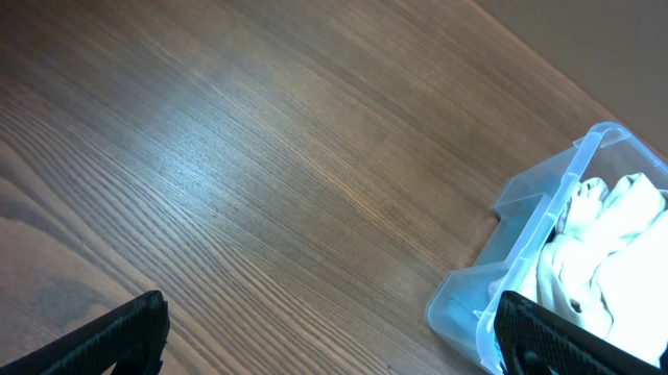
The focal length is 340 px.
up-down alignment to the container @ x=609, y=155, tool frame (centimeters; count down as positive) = 5
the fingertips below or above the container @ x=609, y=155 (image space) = below
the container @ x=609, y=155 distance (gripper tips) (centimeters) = 39
